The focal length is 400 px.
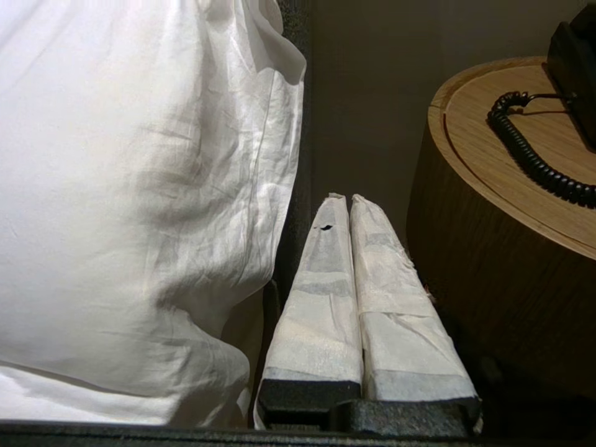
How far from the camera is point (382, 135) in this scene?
736 millimetres

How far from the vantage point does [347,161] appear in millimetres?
791

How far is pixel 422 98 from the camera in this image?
0.672 meters

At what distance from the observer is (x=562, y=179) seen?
316 mm

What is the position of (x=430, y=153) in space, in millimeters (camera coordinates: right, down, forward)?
(130, -68, 390)

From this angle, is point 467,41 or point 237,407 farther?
point 467,41

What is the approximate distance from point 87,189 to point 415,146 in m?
0.626

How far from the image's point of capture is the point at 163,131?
27.0cm

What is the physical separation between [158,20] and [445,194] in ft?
0.909

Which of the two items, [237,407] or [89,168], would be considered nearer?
[89,168]

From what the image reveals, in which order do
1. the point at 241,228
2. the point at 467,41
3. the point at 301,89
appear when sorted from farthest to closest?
the point at 467,41 → the point at 301,89 → the point at 241,228

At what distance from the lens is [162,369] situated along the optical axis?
0.734 ft

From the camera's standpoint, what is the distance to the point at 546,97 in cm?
42.7

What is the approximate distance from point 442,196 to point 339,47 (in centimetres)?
36.2

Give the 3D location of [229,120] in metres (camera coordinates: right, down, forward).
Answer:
(-0.055, -0.086, 0.340)

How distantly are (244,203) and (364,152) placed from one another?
1.599ft

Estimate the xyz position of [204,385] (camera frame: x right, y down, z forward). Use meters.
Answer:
(-0.056, 0.099, 0.249)

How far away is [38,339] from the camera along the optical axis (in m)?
0.212

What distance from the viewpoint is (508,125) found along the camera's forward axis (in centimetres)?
37.6

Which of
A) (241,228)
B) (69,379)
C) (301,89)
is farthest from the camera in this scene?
(301,89)

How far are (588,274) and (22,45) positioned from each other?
42.5 centimetres

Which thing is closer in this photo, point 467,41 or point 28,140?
point 28,140

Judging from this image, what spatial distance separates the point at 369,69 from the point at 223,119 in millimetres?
392
